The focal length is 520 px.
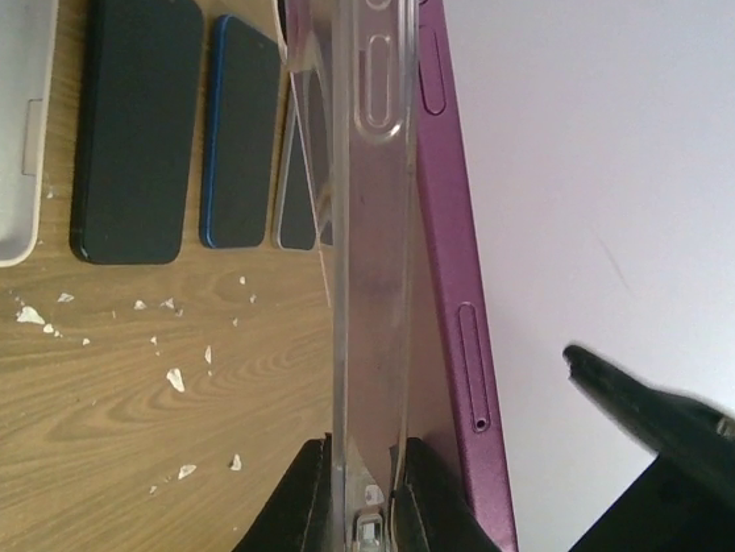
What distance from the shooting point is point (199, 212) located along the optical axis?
0.326 metres

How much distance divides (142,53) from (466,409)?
251 mm

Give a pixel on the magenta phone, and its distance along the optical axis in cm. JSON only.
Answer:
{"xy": [451, 228], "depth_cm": 8.5}

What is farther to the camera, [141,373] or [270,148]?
[270,148]

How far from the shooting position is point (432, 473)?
7.1 centimetres

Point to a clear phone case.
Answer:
[378, 228]

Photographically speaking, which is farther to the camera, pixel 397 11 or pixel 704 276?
pixel 704 276

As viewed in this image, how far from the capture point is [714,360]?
25.44 inches

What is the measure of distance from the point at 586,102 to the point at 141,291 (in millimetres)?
622

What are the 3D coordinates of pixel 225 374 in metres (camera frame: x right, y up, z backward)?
(-0.105, -0.073, -0.379)

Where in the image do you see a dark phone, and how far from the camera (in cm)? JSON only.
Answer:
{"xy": [135, 123], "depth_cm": 25.7}

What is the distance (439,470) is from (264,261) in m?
0.354

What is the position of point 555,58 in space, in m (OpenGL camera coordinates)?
(0.251, 0.291, -0.695)

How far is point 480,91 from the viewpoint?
72.5 cm

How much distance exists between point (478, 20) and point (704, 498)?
718 mm

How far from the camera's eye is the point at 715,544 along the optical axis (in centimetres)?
13.7

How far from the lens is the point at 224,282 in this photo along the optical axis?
0.363 m

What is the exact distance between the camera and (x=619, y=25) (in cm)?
67.0

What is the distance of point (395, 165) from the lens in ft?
0.226

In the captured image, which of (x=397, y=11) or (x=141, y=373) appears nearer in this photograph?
(x=397, y=11)

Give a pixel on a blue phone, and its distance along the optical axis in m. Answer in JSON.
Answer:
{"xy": [240, 128], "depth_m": 0.343}
